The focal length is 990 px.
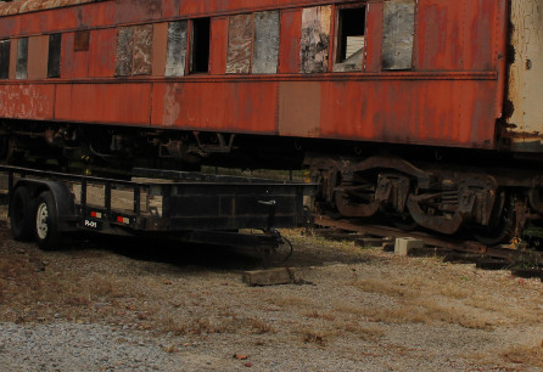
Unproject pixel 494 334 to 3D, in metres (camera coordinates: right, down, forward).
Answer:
(1.66, 1.11, 7.40)

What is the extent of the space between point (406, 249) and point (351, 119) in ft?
6.09

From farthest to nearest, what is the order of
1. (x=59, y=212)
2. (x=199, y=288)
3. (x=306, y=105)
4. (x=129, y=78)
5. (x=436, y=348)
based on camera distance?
1. (x=129, y=78)
2. (x=306, y=105)
3. (x=59, y=212)
4. (x=199, y=288)
5. (x=436, y=348)

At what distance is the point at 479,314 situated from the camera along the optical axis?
8.11 meters

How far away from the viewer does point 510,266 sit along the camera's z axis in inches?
402

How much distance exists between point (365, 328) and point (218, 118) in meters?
7.59

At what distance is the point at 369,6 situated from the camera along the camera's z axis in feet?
38.4

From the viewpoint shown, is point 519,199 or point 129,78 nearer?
point 519,199

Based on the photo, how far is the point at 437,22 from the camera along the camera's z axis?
10.8 meters

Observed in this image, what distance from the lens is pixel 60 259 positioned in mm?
10243

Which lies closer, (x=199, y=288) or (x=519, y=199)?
(x=199, y=288)

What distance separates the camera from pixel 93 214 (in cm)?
1027

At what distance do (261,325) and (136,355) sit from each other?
124 cm

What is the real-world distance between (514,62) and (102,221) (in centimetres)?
451

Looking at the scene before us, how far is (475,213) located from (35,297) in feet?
16.4

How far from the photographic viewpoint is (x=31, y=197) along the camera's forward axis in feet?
36.8

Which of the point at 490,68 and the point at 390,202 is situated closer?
the point at 490,68

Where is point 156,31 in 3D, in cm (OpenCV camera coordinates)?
(-188, -255, 1615)

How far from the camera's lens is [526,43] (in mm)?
10071

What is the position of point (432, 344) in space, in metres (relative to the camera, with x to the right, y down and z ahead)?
(1.14, 1.12, 7.04)

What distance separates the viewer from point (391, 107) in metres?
11.5

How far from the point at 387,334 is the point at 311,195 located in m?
3.11

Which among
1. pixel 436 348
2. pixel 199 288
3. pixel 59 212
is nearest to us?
pixel 436 348
